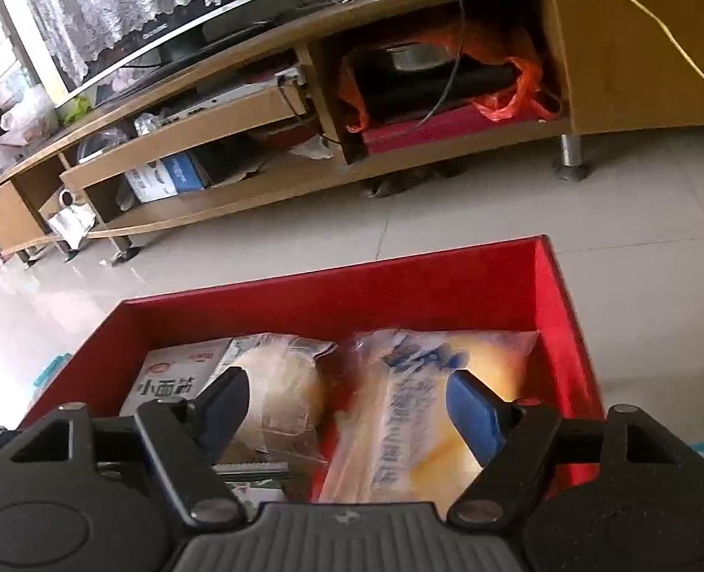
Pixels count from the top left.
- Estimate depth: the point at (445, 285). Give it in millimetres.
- Its depth is about 245mm.
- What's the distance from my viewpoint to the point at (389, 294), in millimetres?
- Depth: 254mm.
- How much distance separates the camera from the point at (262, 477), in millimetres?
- The depth is 202mm.
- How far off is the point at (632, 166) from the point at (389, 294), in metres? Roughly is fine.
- Roughly 0.72m.
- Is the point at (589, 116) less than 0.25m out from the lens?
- no
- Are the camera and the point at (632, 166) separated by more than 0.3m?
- yes
